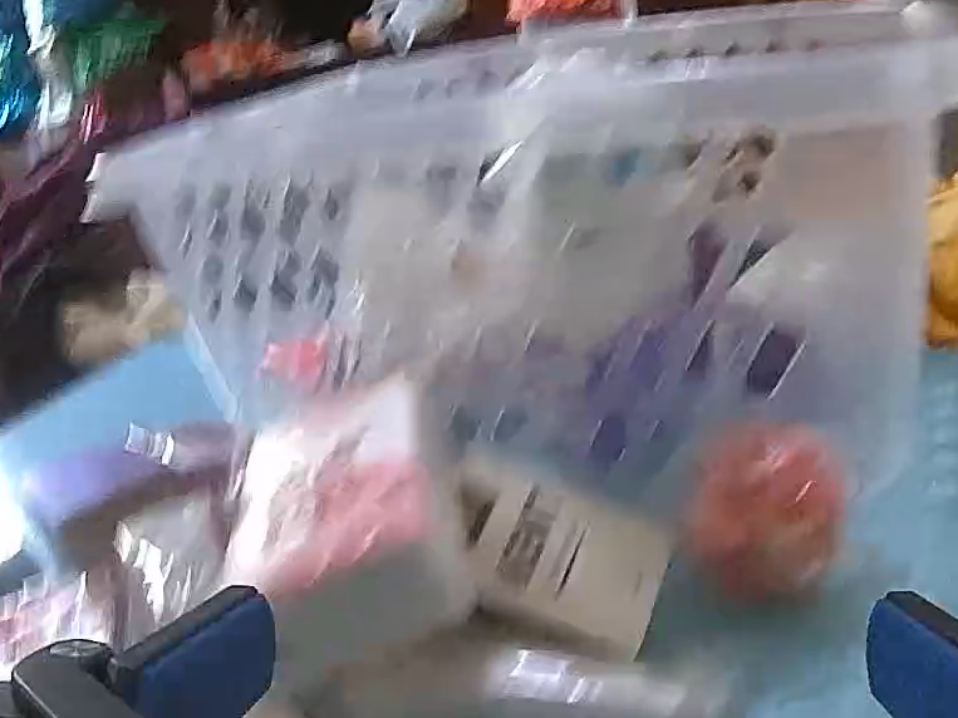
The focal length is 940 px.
Which object has the greater depth, the red ball or the pink-and-white box? -> red ball
I need the width of the red ball. Give it in centimetres. A rough figure will do. Leave out the unit. -> 4
In the actual world, the pink-and-white box at column 348, row 517 is how far from the barcode at column 561, row 555? Give it in centimetres. A rough figure will do. Leave out the unit. -> 6
